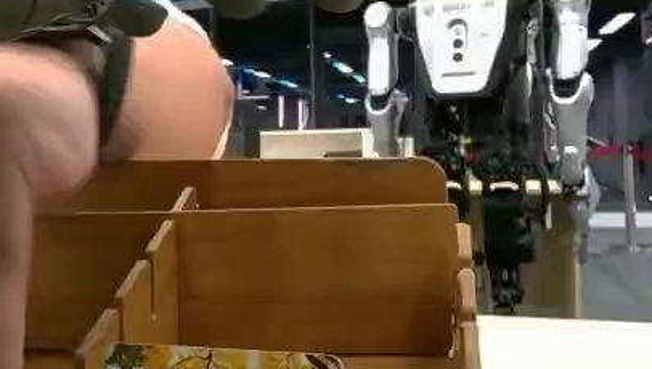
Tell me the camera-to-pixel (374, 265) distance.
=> 248 mm.
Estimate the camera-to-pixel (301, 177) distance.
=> 263 mm.
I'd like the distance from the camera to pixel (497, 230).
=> 2023 mm.
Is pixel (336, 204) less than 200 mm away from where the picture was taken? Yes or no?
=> No.
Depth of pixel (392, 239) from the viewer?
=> 246 mm.
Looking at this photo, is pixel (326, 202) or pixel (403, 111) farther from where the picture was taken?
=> Pixel (403, 111).
